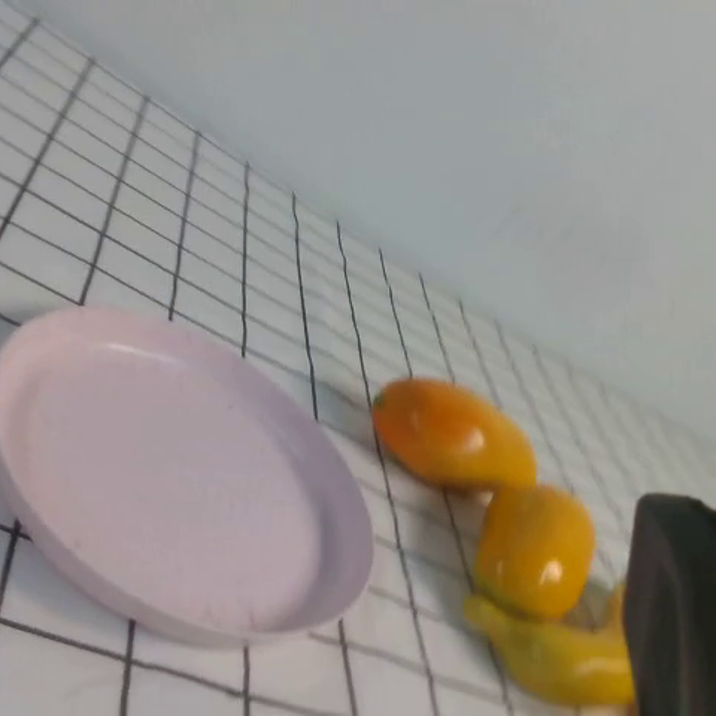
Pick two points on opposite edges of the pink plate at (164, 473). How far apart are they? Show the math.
Actual size ~ 16.9 cm
Edges: (0, 352), (343, 610)
Apparent size = sqrt((343 - 0)**2 + (610 - 352)**2) = 429 px
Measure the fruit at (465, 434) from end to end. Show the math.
Actual size ~ 8.6 cm
Edges: (378, 434), (522, 434)
Apparent size = 522 - 378 = 144 px
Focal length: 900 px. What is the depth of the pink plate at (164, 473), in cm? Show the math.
Distance from the camera = focal length * actual size / apparent size = 900 * 16.9 / 429 = 35.5 cm
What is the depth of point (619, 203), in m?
0.748
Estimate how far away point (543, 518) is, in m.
0.464
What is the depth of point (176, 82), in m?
0.671
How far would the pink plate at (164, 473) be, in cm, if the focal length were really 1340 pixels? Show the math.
Distance from the camera = focal length * actual size / apparent size = 1340 * 16.9 / 429 = 52.8 cm
